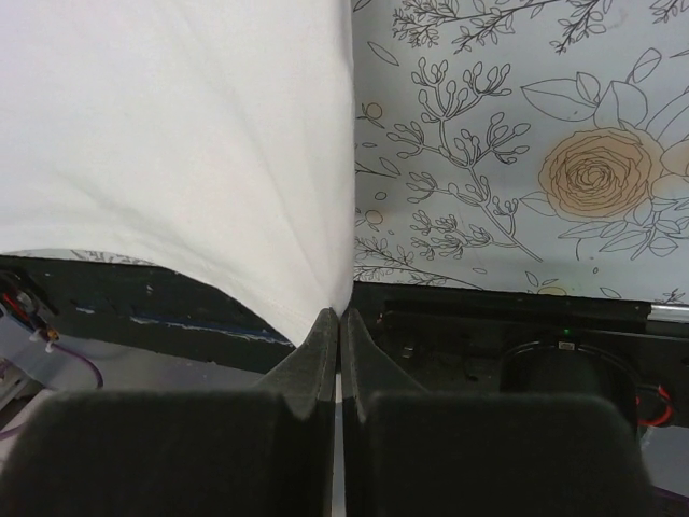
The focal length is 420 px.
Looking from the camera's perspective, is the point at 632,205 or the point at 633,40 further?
the point at 632,205

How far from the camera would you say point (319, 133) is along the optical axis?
0.562ft

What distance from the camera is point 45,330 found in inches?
21.29

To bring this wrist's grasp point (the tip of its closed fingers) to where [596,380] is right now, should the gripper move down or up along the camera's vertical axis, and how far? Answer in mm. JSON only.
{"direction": "down", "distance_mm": 33}

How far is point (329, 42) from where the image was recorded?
0.152 metres

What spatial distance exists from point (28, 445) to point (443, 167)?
17.1cm

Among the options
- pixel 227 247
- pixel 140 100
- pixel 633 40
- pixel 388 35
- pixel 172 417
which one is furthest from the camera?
pixel 227 247

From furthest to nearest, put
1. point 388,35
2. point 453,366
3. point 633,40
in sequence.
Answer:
point 453,366, point 388,35, point 633,40

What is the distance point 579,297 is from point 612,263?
0.98 inches

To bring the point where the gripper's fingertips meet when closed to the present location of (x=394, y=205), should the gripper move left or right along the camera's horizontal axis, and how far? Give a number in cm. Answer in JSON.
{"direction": "right", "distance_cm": 2.5}

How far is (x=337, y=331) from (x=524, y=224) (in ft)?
0.354

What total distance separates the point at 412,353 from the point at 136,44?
0.223 metres

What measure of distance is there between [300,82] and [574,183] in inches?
4.44

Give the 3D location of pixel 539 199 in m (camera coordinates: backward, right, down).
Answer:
(-0.173, 0.080, -0.026)

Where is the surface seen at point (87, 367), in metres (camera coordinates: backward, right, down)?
(-0.586, -0.360, 0.146)

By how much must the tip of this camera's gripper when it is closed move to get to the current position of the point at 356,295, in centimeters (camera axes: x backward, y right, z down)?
(-11.0, 0.9, 0.1)

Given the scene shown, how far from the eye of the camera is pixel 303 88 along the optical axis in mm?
163

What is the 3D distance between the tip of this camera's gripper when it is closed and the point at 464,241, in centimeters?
8.3

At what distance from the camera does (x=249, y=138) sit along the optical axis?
189 millimetres

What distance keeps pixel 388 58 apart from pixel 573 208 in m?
0.094

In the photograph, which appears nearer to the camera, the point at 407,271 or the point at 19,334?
the point at 407,271

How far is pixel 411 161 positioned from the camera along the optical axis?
18.3 cm

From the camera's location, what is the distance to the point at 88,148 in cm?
23.1

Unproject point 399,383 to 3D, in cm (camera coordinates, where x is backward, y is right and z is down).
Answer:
(-8.3, 1.1, 2.4)

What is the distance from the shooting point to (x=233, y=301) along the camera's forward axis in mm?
318

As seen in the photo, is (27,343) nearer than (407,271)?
No

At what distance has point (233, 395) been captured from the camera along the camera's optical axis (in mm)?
34
